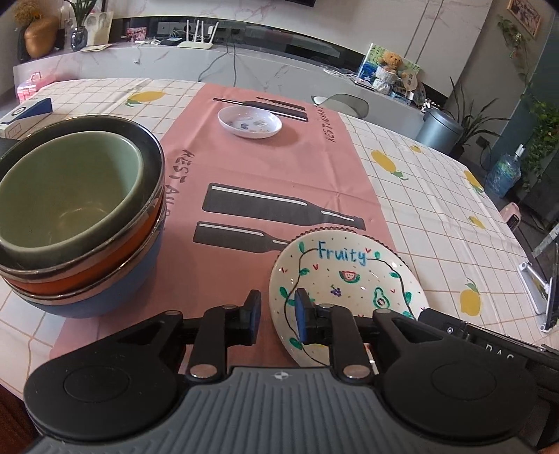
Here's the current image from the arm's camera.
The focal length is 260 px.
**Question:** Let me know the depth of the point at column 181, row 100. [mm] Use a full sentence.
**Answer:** The point at column 181, row 100 sits 383 mm from the camera.

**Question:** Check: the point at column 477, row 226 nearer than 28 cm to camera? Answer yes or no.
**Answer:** no

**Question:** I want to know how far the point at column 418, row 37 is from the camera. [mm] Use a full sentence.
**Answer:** From where the picture was taken, the point at column 418, row 37 is about 1169 mm away.

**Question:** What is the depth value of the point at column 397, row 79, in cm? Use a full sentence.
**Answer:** Relative to the camera, the point at column 397, row 79 sits at a depth of 133.0 cm.

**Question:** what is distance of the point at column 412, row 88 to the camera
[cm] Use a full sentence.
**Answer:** In this image, the depth of the point at column 412, row 88 is roughly 138.0 cm.

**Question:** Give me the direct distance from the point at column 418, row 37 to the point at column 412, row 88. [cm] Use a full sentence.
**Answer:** Measured point to point, the point at column 418, row 37 and the point at column 412, row 88 are 38.5 cm apart.

